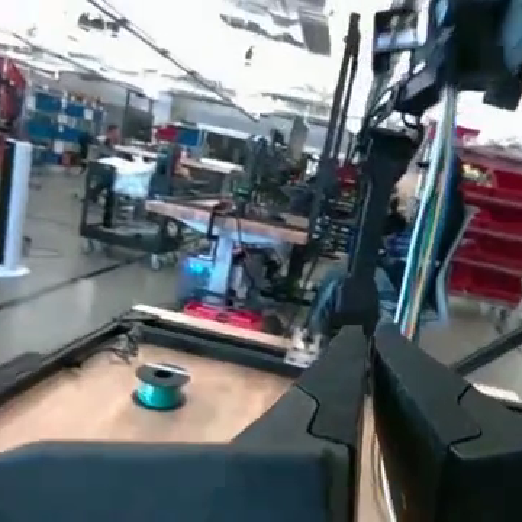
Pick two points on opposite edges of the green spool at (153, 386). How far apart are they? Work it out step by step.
Physical size ≈ 5.7 cm
Endpoints: (138, 384), (182, 390)
Size in pixels = √((182 − 138)² + (390 − 384)²) = 44 px
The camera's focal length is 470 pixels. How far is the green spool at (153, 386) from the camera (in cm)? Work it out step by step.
Distance from the camera = focal length × physical size / size in pixels = 470 × 5.7 / 44 = 60.9 cm
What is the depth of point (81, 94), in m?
4.623
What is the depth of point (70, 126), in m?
4.568
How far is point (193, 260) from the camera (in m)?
2.585
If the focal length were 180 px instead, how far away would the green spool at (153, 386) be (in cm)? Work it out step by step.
Distance from the camera = focal length × physical size / size in pixels = 180 × 5.7 / 44 = 23.3 cm
